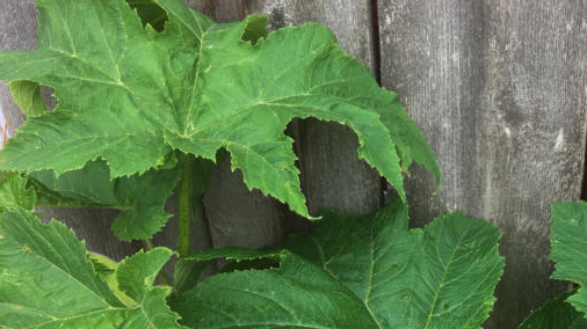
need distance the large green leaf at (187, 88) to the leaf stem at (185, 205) about 82 mm
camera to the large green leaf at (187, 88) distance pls about 583 mm
